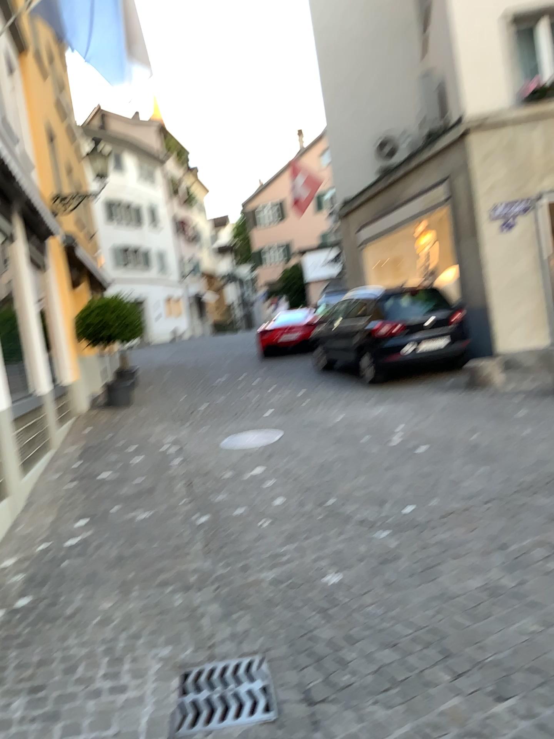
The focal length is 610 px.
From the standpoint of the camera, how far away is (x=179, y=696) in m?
2.48

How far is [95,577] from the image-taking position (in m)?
3.73

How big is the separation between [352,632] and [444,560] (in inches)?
35.1

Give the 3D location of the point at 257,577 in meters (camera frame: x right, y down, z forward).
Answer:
(-0.11, 1.23, 3.49)

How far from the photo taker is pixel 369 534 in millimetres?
3936

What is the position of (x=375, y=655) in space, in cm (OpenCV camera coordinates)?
(41, 122, 254)

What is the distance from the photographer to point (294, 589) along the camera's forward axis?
3277 mm

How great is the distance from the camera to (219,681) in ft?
8.39

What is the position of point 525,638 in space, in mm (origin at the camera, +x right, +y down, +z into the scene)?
(1039, 1152, 2553)

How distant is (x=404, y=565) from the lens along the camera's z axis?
3.39 m

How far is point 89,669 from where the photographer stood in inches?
107

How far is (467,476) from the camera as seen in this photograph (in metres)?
4.85

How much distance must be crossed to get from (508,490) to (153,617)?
265 cm

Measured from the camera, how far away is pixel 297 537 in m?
4.04
